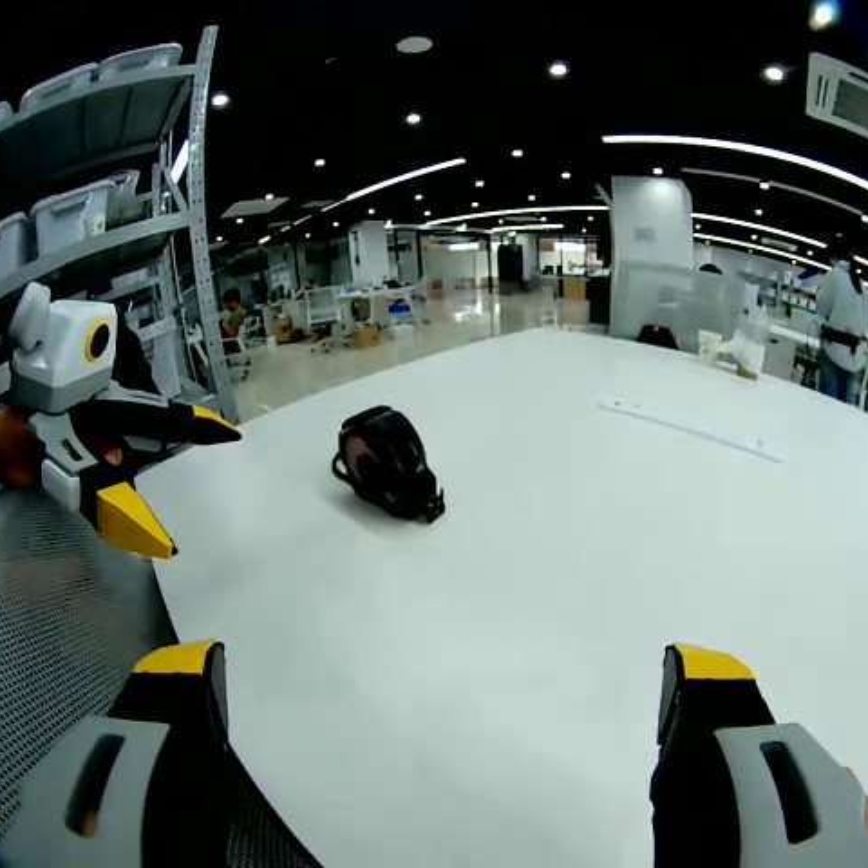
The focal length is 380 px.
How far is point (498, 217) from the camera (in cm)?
469.8
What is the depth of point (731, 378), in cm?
67.0
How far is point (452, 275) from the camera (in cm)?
509.9
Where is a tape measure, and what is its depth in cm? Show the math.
Location: (386, 462)
Opposite edges: (359, 412), (402, 518)
Apparent span = sqrt((402 - 359)^2 + (518 - 412)^2) = 114 px
Physical span ≈ 9.7 cm
Depth = focal length * physical span / apparent span = 380 * 9.7 / 114 = 32.3 cm
